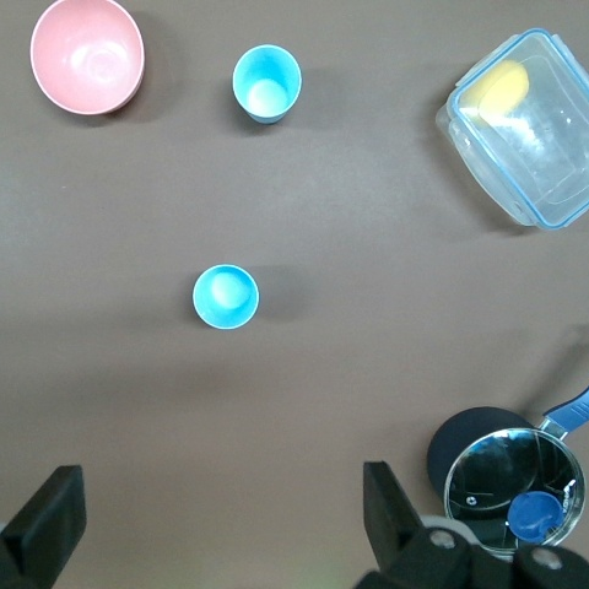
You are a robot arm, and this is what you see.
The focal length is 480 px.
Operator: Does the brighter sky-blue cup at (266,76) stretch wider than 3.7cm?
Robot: yes
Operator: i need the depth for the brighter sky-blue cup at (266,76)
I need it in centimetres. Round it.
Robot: About 58cm from the camera.
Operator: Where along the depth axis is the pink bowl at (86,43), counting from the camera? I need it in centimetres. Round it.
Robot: About 59cm from the camera.
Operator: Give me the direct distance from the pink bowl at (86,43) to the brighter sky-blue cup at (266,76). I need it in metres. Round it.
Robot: Looks like 0.23m.
